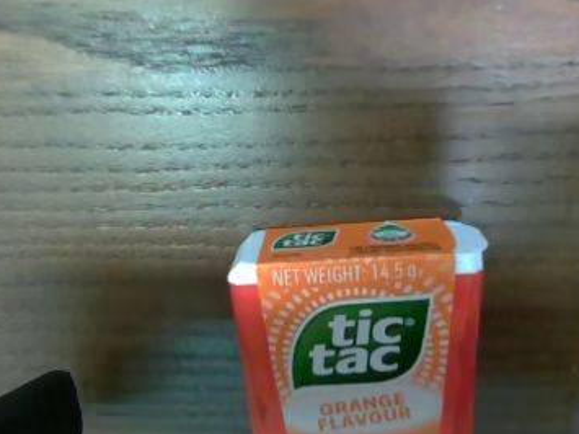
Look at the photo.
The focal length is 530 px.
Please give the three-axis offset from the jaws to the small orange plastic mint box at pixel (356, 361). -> 0.6 cm right, 1.9 cm up and 0.7 cm back
